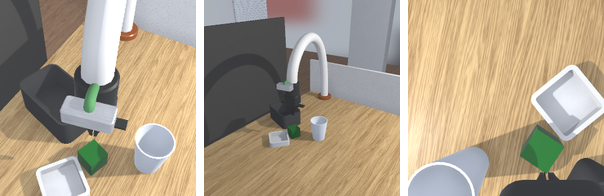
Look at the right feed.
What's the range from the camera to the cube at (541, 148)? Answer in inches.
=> 8.8 inches.
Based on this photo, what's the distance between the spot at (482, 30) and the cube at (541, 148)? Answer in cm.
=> I'd say 22.1 centimetres.
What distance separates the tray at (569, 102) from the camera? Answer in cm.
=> The tray at (569, 102) sits about 25.9 centimetres away.
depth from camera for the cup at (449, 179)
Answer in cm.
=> Maybe 26.6 centimetres.
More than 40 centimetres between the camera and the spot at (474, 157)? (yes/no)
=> No.
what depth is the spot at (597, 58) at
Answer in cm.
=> It's roughly 25.3 centimetres from the lens.
